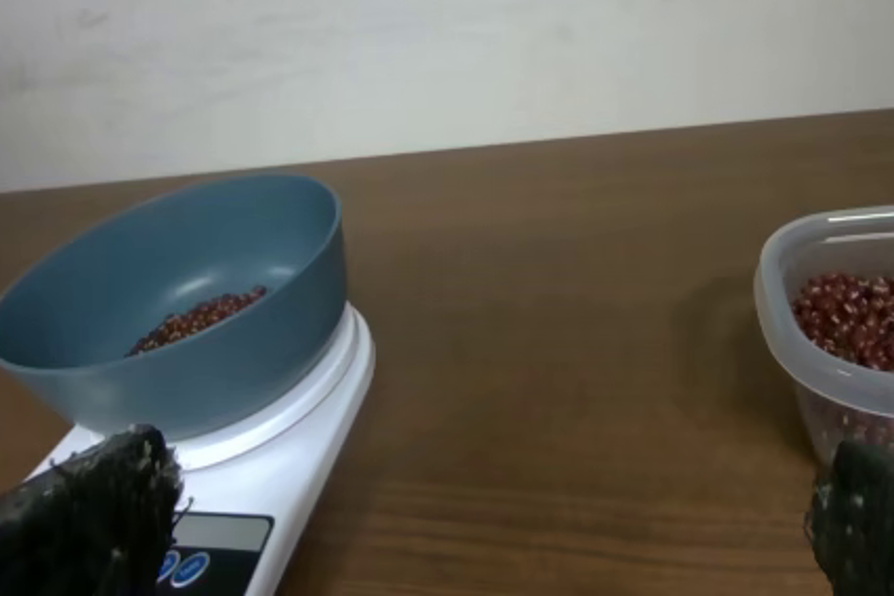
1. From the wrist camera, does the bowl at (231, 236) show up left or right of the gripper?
left
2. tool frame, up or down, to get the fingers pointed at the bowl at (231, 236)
down
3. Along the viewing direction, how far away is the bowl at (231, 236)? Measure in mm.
407
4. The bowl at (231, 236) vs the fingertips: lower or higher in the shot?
higher
